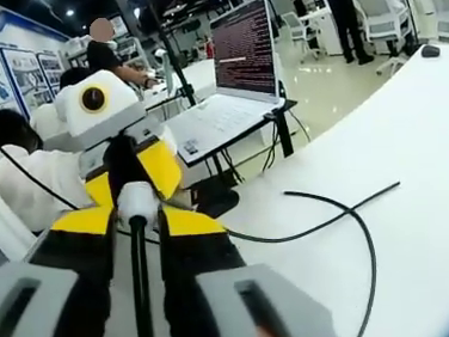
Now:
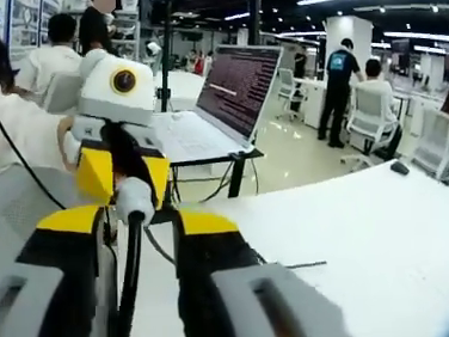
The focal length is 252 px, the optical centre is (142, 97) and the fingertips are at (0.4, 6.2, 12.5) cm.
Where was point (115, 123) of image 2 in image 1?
[117, 137]
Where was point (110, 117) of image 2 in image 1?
[109, 135]
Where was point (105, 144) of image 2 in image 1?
[106, 165]
